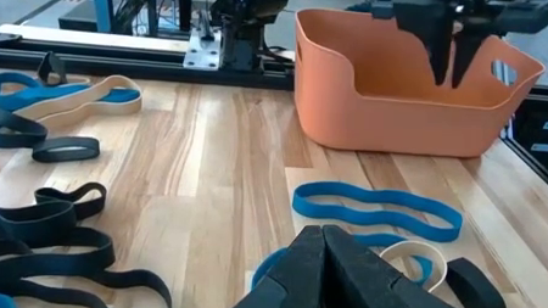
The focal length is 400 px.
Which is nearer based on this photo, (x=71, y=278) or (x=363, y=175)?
(x=71, y=278)

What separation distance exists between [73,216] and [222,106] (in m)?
0.268

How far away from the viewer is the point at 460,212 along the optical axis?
38.6 centimetres

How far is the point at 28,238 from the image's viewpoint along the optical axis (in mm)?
283

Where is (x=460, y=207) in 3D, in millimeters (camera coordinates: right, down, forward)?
(191, 55, 393)

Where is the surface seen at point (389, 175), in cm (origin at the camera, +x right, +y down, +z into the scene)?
(12.7, 2.4, 43.0)

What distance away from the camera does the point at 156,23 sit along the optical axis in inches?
109.69

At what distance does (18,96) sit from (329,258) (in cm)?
47.2

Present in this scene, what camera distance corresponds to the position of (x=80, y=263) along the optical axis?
10.19 inches

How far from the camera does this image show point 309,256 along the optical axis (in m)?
0.082

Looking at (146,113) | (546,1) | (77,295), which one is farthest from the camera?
(146,113)

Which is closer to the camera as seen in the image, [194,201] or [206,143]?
[194,201]

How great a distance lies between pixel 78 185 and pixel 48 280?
117 millimetres

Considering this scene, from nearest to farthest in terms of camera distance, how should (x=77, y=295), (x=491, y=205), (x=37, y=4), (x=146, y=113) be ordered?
(x=77, y=295), (x=491, y=205), (x=146, y=113), (x=37, y=4)

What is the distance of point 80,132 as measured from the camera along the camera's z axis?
0.440m

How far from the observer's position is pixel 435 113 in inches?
16.81

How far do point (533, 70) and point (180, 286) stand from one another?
436 mm

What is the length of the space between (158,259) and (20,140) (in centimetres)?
20.2

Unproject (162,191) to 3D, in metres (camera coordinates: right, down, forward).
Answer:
(-0.103, 0.035, 0.368)

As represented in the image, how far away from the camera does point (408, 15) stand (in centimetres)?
39.0

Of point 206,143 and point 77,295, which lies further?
point 206,143

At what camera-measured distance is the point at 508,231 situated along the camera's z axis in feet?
1.206
